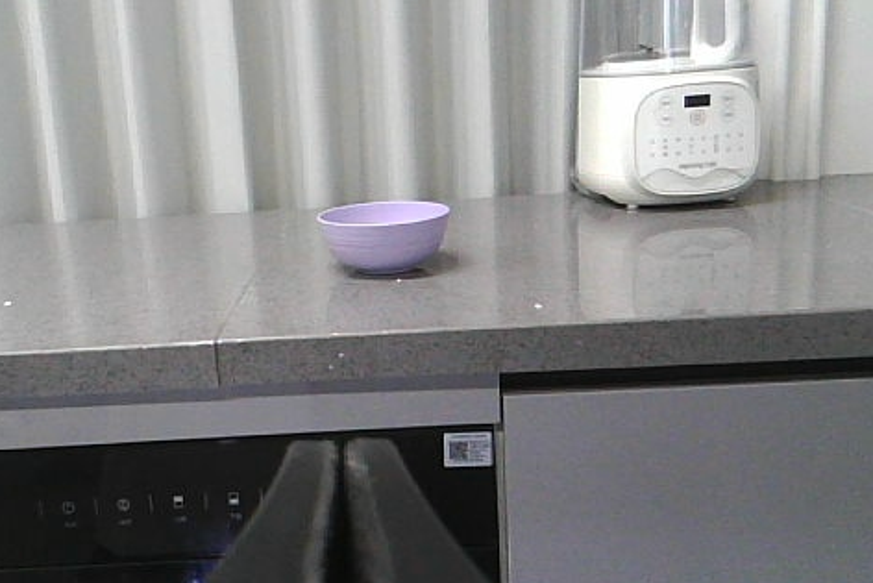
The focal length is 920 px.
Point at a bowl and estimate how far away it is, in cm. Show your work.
Position in the image: (374, 237)
Edges: (326, 236), (442, 236)
Size in the image = 442 - 326 = 116 px
True size ≈ 11.2 cm
Distance from the camera = focal length × true size / size in the image = 920 × 11.2 / 116 = 88.8 cm
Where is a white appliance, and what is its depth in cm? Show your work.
Position in the image: (666, 76)
Edges: (581, 51), (750, 51)
Size in the image = 750 - 581 = 169 px
True size ≈ 21.3 cm
Distance from the camera = focal length × true size / size in the image = 920 × 21.3 / 169 = 116.0 cm
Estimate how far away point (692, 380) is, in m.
0.747
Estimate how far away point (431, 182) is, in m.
1.342
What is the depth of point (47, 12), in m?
1.289
